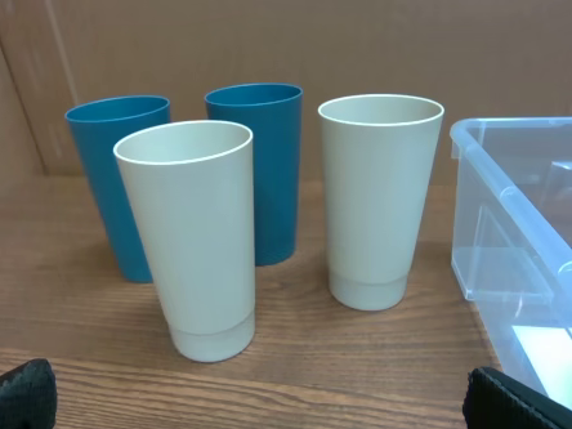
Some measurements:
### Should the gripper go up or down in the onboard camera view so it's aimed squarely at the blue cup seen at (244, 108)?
up

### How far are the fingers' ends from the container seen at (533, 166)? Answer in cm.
38.2 cm

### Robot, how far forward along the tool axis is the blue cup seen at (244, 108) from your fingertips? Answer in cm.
28.6 cm

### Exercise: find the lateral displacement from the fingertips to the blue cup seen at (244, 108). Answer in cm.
1.7 cm to the left

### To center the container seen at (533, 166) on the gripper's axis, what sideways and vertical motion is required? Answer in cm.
24.3 cm to the right / 3.8 cm down

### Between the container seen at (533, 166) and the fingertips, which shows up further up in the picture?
the container seen at (533, 166)

